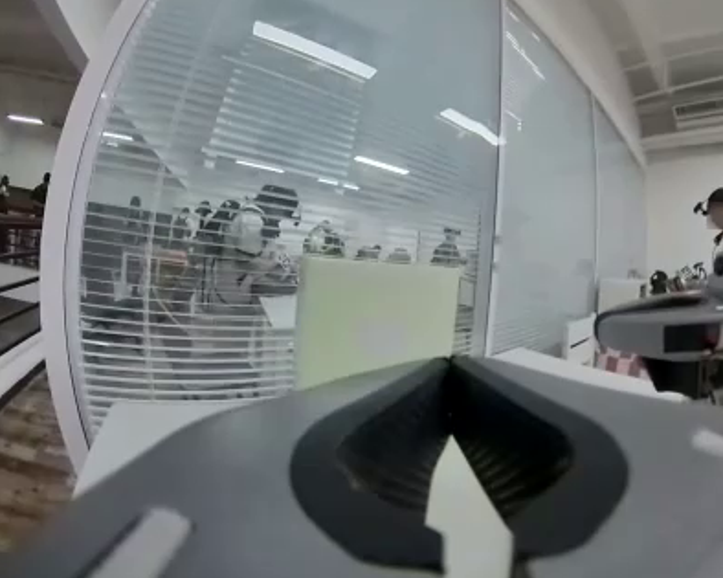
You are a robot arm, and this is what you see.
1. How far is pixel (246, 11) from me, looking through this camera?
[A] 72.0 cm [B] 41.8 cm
[B]
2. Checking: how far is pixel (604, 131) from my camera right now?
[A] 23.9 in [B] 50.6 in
[B]
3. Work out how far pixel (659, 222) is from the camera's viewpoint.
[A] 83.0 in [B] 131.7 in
[A]
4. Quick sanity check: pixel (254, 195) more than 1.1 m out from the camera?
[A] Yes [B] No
[B]
